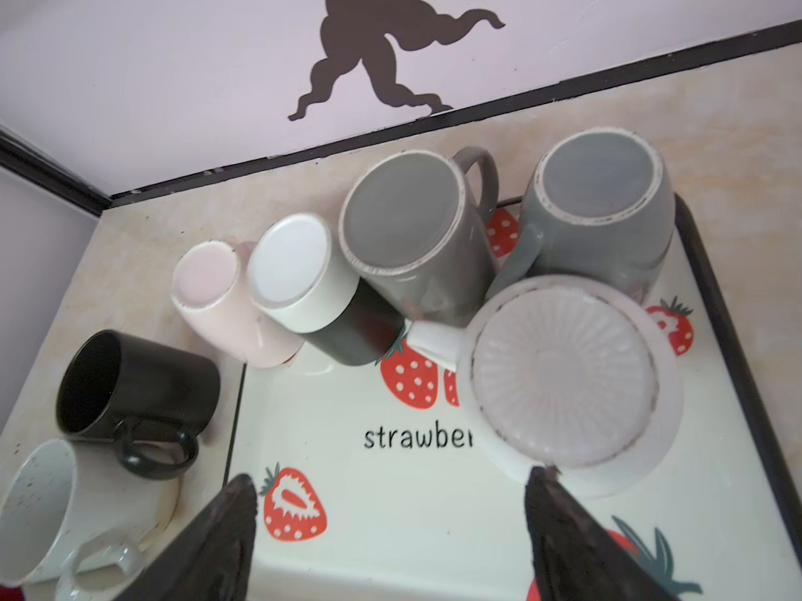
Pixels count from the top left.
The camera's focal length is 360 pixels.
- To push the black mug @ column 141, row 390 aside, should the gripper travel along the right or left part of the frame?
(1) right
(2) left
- (2)
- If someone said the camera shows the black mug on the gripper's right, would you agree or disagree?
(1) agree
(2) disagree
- (2)
